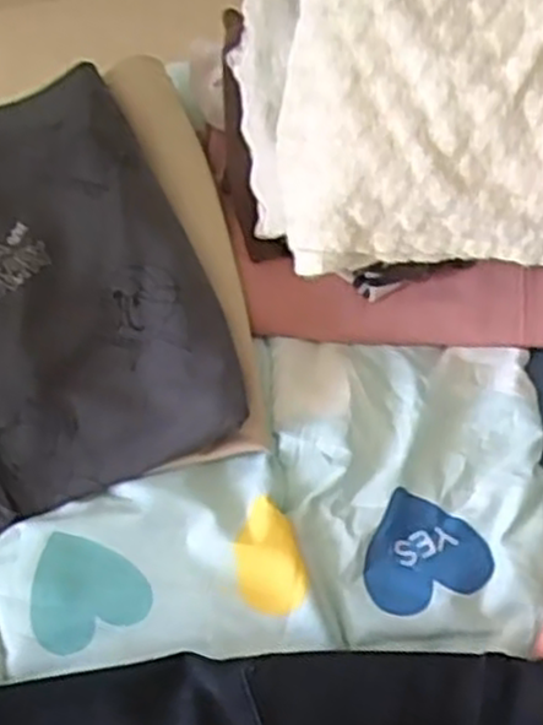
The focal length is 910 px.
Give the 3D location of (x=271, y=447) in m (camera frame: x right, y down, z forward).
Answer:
(0.000, 0.063, 0.668)

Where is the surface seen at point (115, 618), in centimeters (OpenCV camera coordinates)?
(-10.7, 17.6, 60.6)

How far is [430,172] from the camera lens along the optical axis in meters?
0.619

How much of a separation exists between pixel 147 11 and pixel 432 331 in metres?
1.113

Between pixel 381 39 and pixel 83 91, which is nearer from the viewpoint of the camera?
pixel 381 39

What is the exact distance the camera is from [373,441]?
2.174ft

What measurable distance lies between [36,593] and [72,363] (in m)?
0.167

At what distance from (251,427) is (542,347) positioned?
0.228 meters

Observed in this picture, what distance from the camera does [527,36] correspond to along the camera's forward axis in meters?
0.608

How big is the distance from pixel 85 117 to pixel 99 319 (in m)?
0.150

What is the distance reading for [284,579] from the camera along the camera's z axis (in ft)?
1.992

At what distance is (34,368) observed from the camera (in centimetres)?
65.0

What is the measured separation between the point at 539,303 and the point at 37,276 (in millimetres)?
370

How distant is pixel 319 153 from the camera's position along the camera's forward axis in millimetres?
639

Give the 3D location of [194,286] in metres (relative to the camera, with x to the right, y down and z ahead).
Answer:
(-0.058, -0.056, 0.684)

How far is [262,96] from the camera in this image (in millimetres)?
693

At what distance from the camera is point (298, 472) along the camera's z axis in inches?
25.88

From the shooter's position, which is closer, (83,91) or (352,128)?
(352,128)

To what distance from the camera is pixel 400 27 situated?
62.4cm

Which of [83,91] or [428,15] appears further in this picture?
[83,91]

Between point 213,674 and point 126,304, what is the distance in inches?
10.75
